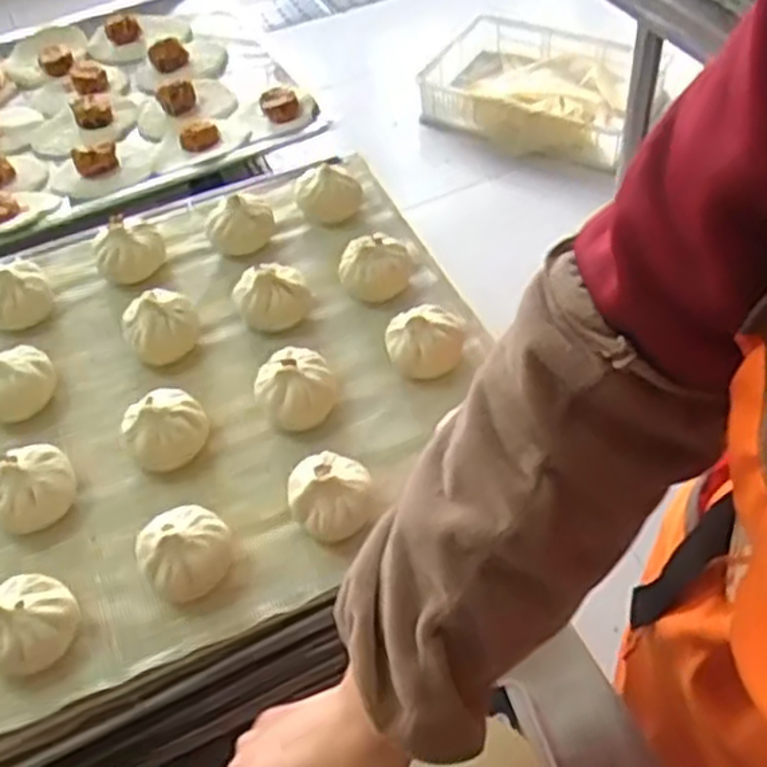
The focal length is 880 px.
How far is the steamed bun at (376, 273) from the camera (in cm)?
68.7
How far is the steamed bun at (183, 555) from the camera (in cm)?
53.5
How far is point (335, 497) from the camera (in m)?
0.536
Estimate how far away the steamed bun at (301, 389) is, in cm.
61.3
